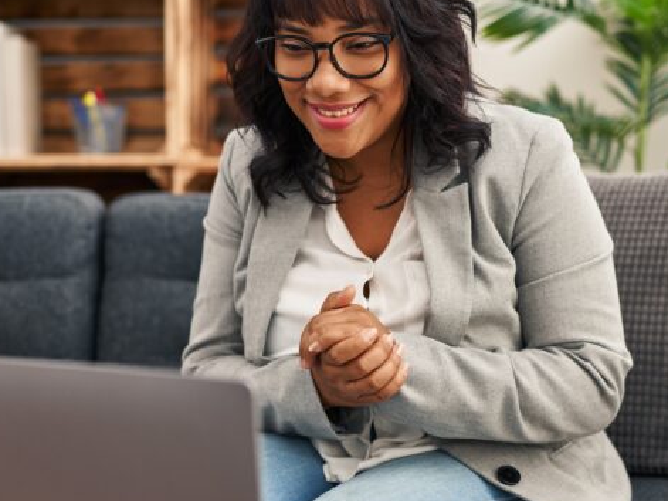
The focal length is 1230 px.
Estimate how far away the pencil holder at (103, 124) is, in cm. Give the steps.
Edges: (74, 127), (126, 127)
Real size ≈ 12.1 cm
Apparent size = 126 - 74 = 52 px
Depth = focal length × real size / apparent size = 1230 × 12.1 / 52 = 286.2 cm
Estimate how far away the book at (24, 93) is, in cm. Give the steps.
Edges: (19, 33), (23, 156)
Real size ≈ 28.4 cm
Apparent size = √((23 - 19)² + (156 - 33)²) = 123 px
Depth = focal length × real size / apparent size = 1230 × 28.4 / 123 = 284.0 cm
